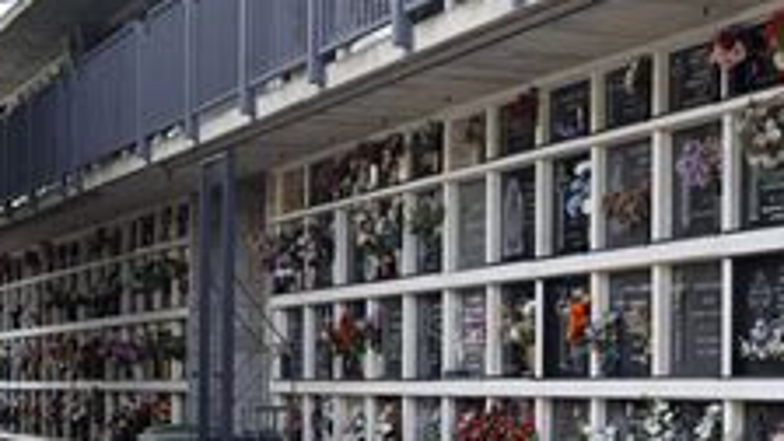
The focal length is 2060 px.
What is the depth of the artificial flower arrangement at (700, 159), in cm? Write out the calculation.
Endpoints: (697, 128), (697, 190)
Physical span ≈ 29.0 cm
Apparent span = 190 − 128 = 62 px
Distance = focal length × physical span / apparent span = 2060 × 29.0 / 62 = 963.5 cm
